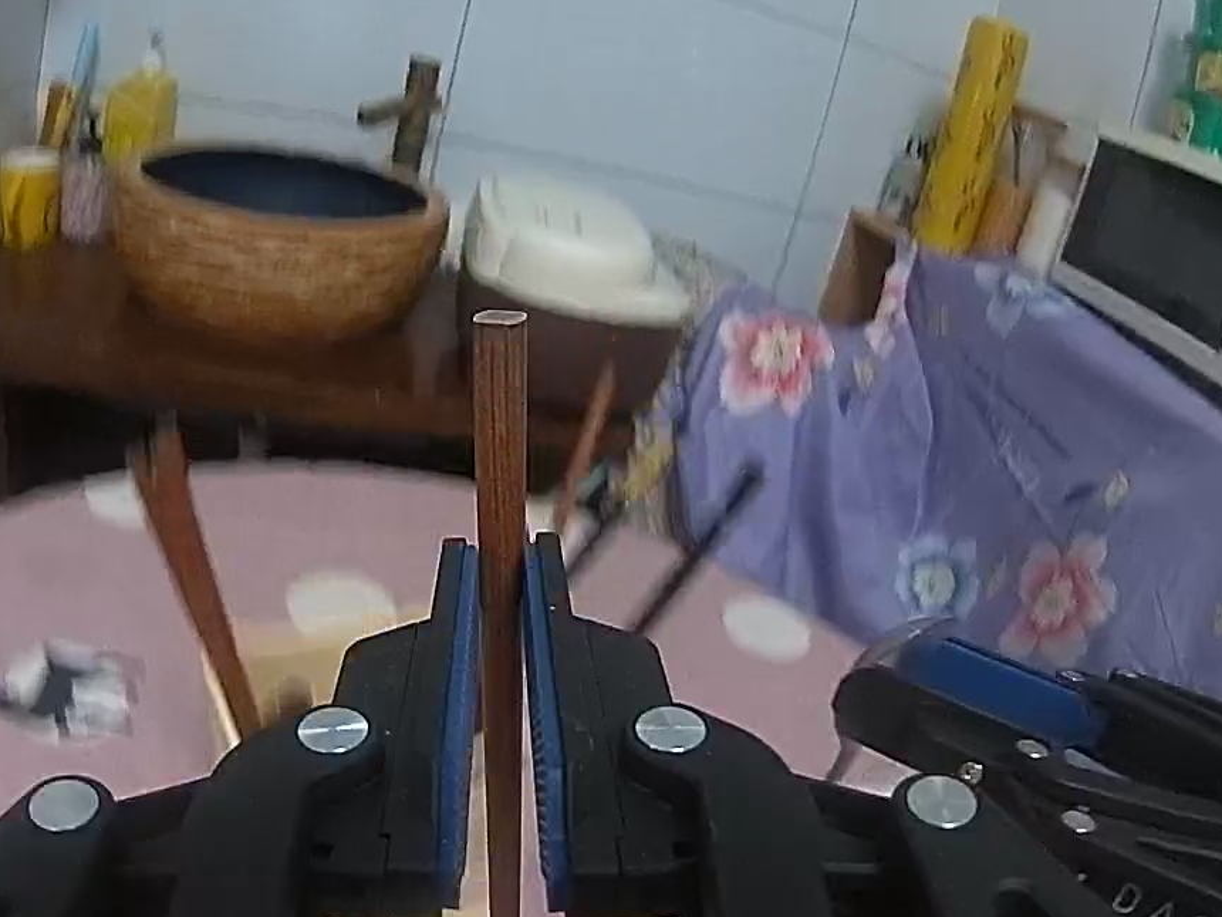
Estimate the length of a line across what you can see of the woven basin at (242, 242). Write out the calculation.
Real size ≈ 33.8 cm
Edge pixels: (116, 227), (432, 267)
Apparent size = sqrt((432 - 116)^2 + (267 - 227)^2) = 319 px
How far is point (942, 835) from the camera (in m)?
0.062
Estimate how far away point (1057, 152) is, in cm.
106.0
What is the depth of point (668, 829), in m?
0.071
